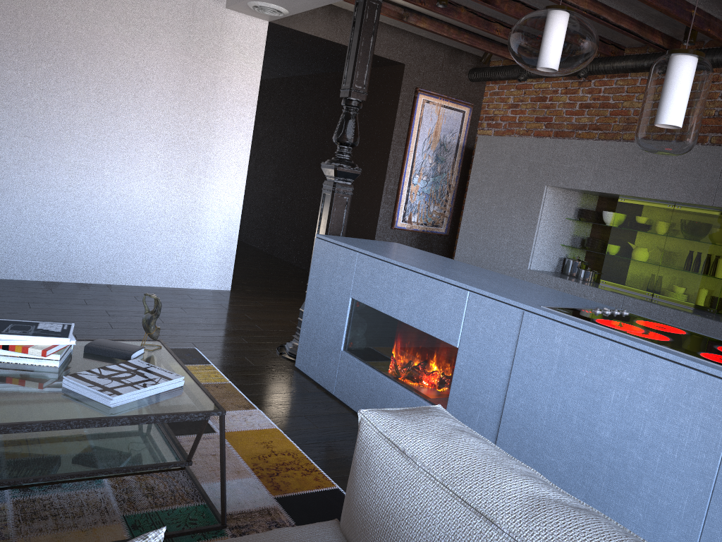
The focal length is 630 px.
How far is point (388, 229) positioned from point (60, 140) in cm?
322

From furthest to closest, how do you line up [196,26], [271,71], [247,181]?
1. [247,181]
2. [271,71]
3. [196,26]

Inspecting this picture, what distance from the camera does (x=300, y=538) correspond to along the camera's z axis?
1428 mm

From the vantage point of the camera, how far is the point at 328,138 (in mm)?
7502

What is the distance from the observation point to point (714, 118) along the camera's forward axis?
4.79 m

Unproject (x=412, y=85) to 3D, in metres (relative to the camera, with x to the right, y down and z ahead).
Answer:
(0.52, -1.93, 6.39)

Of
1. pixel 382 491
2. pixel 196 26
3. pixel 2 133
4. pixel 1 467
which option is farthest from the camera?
pixel 196 26

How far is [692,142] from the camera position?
2.08 meters

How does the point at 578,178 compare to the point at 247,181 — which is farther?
the point at 247,181

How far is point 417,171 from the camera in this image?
21.6 ft

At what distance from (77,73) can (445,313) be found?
3.67 meters

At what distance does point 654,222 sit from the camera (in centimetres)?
476

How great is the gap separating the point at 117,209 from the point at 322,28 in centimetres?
246

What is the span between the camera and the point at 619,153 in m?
4.67

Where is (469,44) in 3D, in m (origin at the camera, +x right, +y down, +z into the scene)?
(1.02, -2.15, 5.85)

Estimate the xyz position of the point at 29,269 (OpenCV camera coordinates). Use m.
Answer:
(-2.59, -0.05, 4.87)

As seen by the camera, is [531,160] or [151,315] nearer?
[151,315]

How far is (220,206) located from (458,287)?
3.42 m

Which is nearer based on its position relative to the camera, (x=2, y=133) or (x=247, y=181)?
(x=2, y=133)

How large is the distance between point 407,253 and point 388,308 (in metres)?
0.55

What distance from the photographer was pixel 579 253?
5.64 m

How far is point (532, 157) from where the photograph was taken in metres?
5.36

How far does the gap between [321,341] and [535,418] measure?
158 cm
